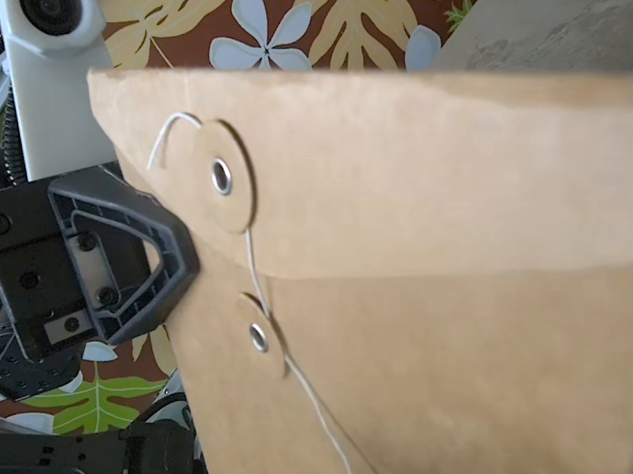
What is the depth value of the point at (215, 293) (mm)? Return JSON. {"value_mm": 139}
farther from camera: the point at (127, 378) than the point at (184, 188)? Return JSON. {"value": true}
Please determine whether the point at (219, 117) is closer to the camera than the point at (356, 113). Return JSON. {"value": false}
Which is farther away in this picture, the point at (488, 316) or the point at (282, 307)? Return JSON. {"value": "point at (282, 307)"}
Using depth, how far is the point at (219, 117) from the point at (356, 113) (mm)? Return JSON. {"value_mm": 42}
